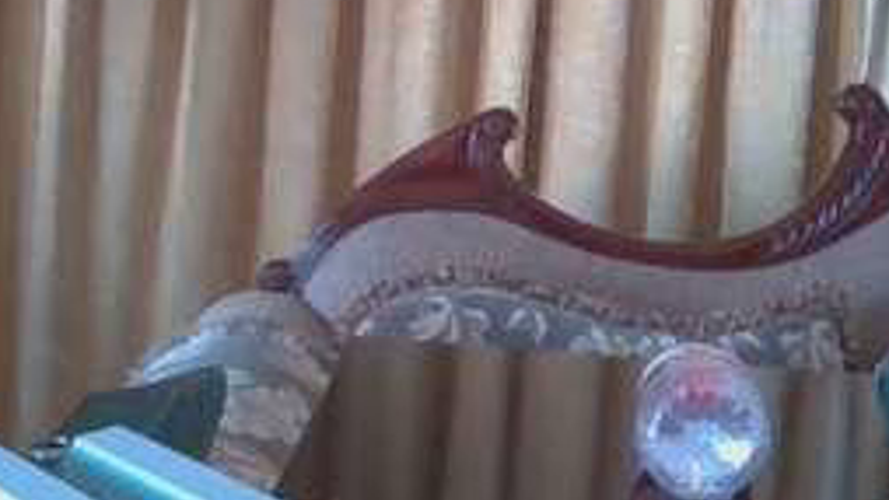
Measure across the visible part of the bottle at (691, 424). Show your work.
Real span: about 6.4 cm
Opposite edges: (635, 424), (771, 424)
Apparent span = 771 - 635 = 136 px
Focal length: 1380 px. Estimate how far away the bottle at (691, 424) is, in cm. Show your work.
Depth = focal length * real span / apparent span = 1380 * 6.4 / 136 = 64.9 cm
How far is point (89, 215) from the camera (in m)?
2.65
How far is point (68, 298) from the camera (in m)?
2.64
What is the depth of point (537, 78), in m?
2.65
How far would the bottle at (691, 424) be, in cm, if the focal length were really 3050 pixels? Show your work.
Depth = focal length * real span / apparent span = 3050 * 6.4 / 136 = 143.5 cm
